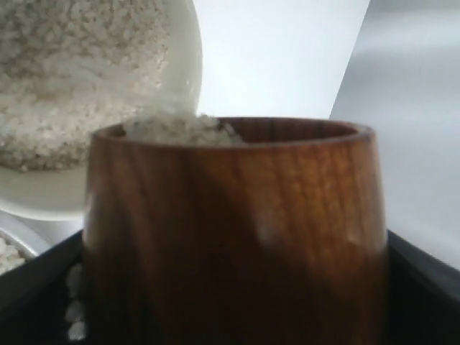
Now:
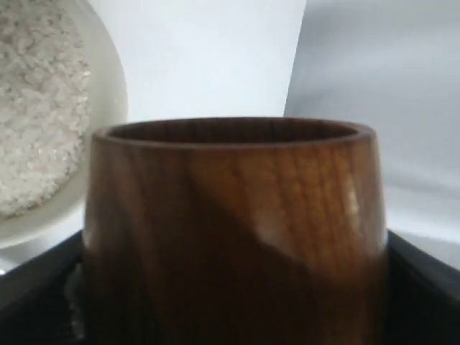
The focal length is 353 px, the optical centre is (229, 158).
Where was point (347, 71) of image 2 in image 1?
[385, 125]
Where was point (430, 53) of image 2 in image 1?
out of view
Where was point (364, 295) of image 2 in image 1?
on the gripper
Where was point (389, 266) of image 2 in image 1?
on the gripper
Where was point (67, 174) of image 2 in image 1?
hidden
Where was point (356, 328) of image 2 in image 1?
on the gripper
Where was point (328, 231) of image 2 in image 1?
on the gripper
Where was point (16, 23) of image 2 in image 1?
out of view
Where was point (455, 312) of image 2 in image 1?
on the gripper
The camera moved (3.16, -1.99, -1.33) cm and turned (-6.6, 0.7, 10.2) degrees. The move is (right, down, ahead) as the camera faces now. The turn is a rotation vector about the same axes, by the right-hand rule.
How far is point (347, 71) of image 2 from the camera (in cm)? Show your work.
Match in image 1: (385, 125)
Lens distortion: small
With the camera's turn undone = (385, 125) rotated by (6.6, -0.7, -10.2) degrees = (371, 56)
Shift in x = 371 - 347 = 24 px
Pixels from centre = 371 - 229 = 142 px
Depth = (focal length * move right - pixels from centre * move ahead) / shift = (353 * 3.16 - 142 * (-1.33)) / 24 = (1115.48 - (-188.86)) / 24 = 1304.34 / 24 = 54.3 cm
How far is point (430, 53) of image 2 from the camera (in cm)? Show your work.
Match in image 1: out of view, so can't triangulate
Depth ≈ 49.5 cm
